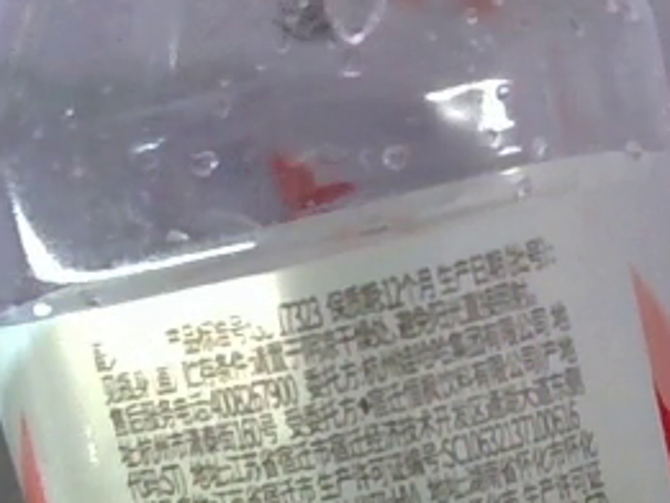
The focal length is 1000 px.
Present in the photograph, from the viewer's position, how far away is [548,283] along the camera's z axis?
0.244ft

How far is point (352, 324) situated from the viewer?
7.4 cm

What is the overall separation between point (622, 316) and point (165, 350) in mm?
35

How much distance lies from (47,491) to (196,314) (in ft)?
0.061

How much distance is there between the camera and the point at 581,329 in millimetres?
75

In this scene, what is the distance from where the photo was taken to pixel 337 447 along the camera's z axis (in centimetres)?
7.4

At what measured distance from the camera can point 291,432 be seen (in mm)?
75

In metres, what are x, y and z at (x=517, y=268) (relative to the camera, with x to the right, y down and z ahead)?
(0.014, 0.001, 0.074)

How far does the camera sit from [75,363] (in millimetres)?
77

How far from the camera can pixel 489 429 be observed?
0.074m

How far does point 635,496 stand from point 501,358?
1.6 cm

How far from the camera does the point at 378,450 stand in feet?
0.243

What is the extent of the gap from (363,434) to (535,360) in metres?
0.014

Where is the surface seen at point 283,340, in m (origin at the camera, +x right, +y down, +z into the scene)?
(-0.004, 0.007, 0.075)

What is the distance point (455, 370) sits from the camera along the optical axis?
2.91 inches

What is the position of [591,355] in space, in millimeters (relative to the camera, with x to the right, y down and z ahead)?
(20, 8, 75)
